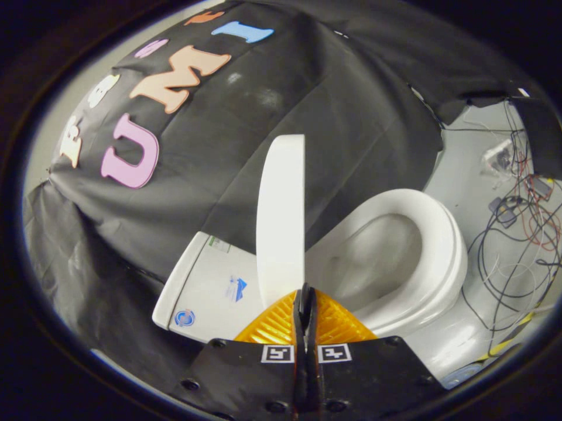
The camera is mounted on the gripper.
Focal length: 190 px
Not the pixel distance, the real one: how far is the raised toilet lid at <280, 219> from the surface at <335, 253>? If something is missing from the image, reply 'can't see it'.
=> 0.331 m.
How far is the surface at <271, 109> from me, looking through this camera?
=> 0.593 m.
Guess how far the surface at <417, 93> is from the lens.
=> 0.628 m.
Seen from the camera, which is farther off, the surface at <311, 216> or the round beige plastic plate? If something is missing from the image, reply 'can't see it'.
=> can't see it
